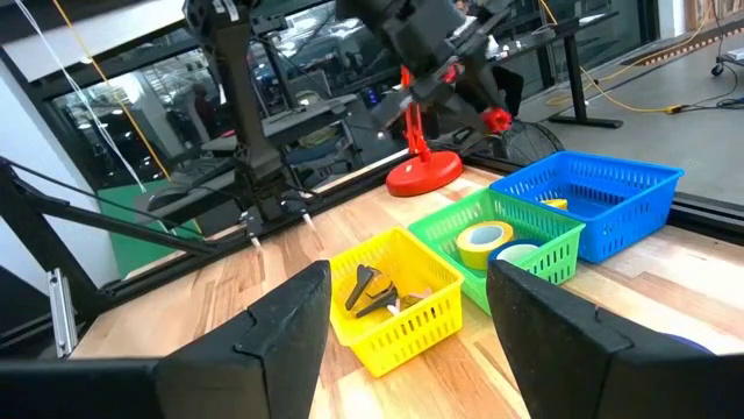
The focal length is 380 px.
How far away along the pointing direction is the dark stapler at (385, 299) from the gripper fingertips? Give it in cm.
Answer:
24.5
Give the vertical distance between the gripper's pointing direction and the dark stapler at (385, 299) in the hand-mounted camera view. Give it in cm. Positive means down.
Answer:
+17.3
Left/right offset of the dark stapler at (385, 299) with respect to the end effector? Give it in cm. Positive means left.
Answer:
+0.4
